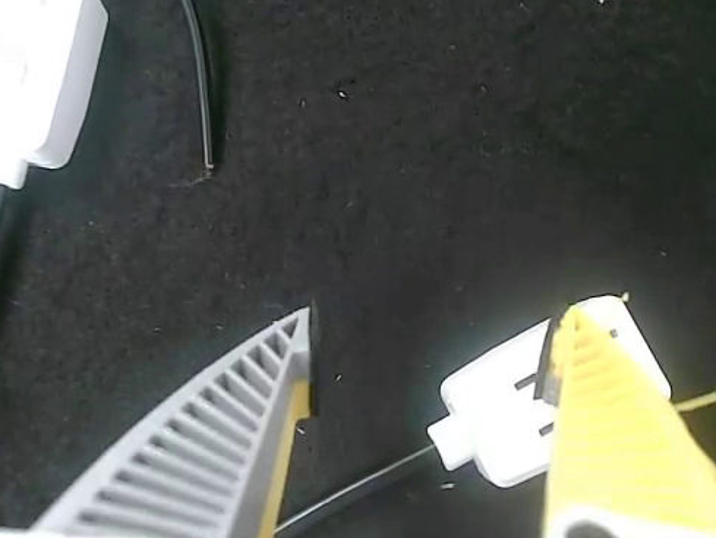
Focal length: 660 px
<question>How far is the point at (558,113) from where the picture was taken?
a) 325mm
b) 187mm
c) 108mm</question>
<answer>b) 187mm</answer>
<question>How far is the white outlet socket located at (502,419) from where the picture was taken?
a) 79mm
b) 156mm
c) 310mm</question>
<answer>b) 156mm</answer>
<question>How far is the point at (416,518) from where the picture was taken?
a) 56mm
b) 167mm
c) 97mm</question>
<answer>b) 167mm</answer>
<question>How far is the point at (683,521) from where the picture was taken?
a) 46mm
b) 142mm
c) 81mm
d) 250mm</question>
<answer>c) 81mm</answer>
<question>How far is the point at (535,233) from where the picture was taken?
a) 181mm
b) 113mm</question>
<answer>a) 181mm</answer>
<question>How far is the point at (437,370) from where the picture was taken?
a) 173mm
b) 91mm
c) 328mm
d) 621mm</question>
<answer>a) 173mm</answer>
